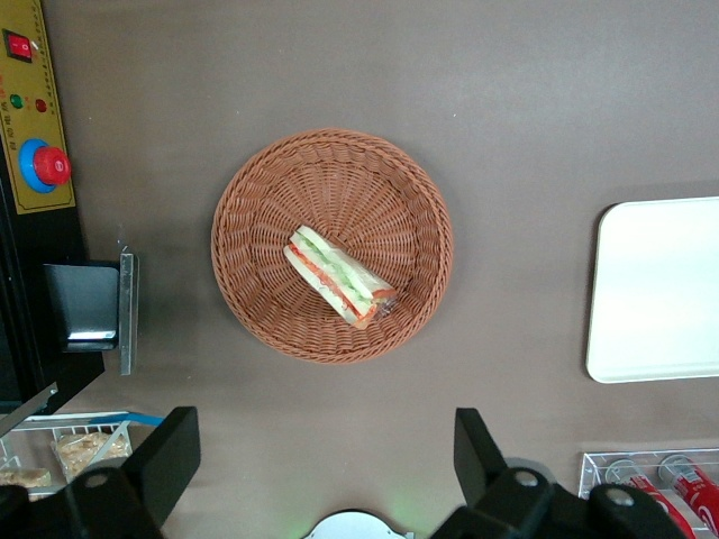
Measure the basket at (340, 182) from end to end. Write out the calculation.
Real size ≈ 29.0 cm
Edge pixels: (211, 246), (452, 246)
Apparent size = 452 − 211 = 241 px
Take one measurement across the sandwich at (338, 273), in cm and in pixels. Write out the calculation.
Real size ≈ 5.7 cm
Edge pixels: (322, 296), (351, 257)
Apparent size = √((351 − 322)² + (296 − 257)²) = 49 px
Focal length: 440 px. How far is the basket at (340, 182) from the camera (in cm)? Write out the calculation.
Distance from the camera = focal length × real size ÷ apparent size = 440 × 29.0 ÷ 241 = 52.9 cm
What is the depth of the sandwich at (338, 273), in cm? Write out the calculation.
Distance from the camera = focal length × real size ÷ apparent size = 440 × 5.7 ÷ 49 = 51.2 cm
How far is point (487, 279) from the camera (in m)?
0.598
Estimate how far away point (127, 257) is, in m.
0.500
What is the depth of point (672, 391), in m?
0.650
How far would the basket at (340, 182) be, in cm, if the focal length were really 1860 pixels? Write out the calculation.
Distance from the camera = focal length × real size ÷ apparent size = 1860 × 29.0 ÷ 241 = 223.8 cm
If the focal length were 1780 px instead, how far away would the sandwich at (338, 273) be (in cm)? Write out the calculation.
Distance from the camera = focal length × real size ÷ apparent size = 1780 × 5.7 ÷ 49 = 207.1 cm
